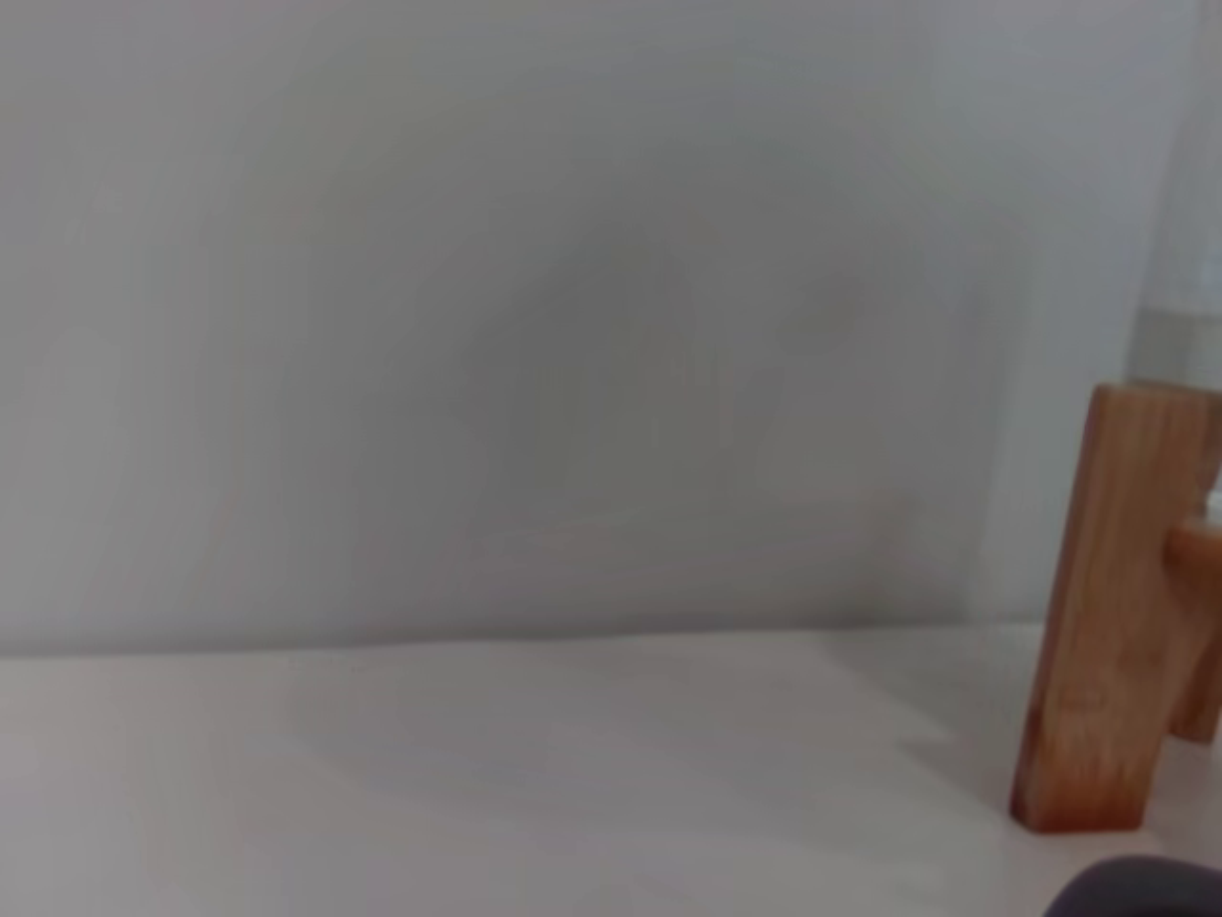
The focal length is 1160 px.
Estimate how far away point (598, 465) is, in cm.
49.4
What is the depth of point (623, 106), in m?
0.46
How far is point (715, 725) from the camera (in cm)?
41.9
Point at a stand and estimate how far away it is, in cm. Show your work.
Pixel: (1117, 602)
Edge pixels: (1100, 830), (1189, 388)
Apparent span = sqrt((1189 - 1100)^2 + (830 - 388)^2) = 451 px
Physical span: about 14.0 cm
Distance = focal length * physical span / apparent span = 1160 * 14.0 / 451 = 36.0 cm
